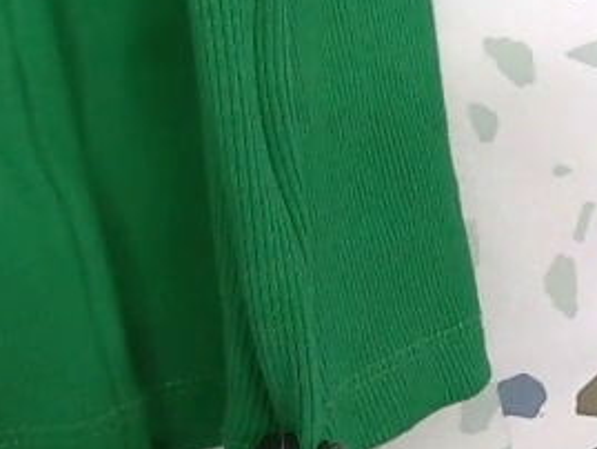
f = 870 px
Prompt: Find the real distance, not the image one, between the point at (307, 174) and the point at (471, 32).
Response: Approx. 0.063 metres.

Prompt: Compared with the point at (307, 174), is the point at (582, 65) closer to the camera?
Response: No.

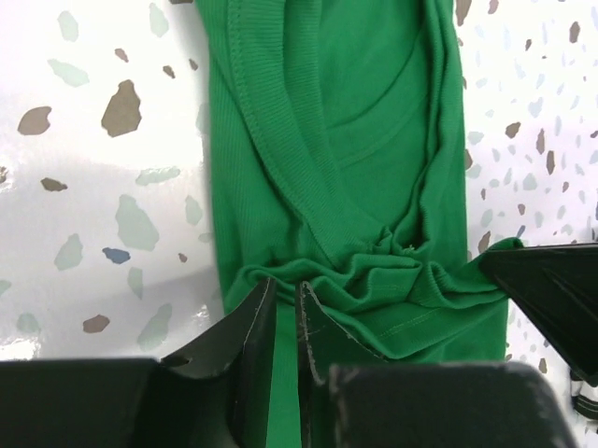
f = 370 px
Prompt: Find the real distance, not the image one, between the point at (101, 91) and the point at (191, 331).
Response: Approx. 0.116 metres.

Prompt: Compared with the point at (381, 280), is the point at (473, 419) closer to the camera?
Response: Yes.

